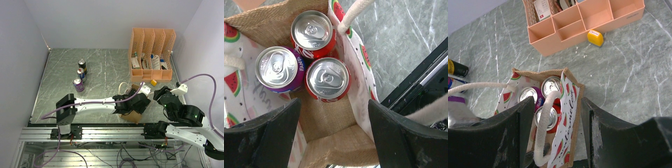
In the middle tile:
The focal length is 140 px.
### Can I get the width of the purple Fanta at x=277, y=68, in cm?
6.2 centimetres.

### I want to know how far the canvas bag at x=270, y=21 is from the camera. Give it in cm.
16.5 centimetres.

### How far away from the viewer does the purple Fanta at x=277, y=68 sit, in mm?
173 millimetres.

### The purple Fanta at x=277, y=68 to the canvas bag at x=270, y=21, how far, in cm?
5.7 centimetres.

